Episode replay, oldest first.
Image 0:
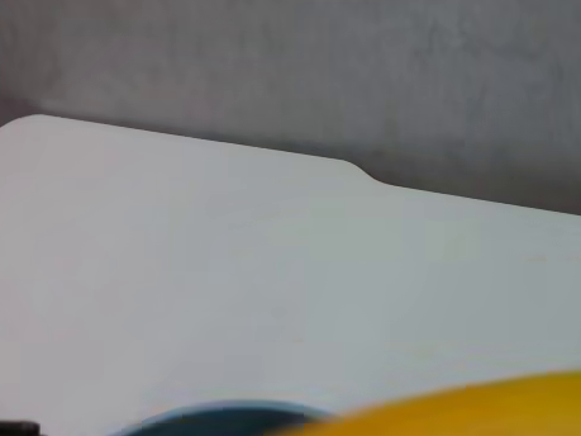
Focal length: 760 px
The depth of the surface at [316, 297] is 49.6 cm.
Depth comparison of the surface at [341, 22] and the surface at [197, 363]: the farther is the surface at [341, 22].
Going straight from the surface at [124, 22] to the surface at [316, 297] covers 36.0 cm.
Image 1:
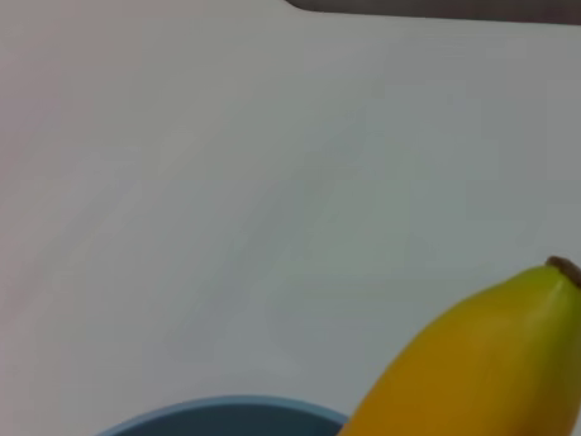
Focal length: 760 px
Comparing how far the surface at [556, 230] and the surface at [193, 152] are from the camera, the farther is the surface at [193, 152].
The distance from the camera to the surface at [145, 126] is 48.9 cm.
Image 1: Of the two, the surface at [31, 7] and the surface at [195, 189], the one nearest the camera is the surface at [195, 189].
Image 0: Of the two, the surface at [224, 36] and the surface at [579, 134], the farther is the surface at [224, 36].
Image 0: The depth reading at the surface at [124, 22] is 71.6 cm.
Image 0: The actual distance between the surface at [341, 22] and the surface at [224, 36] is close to 12.0 cm.
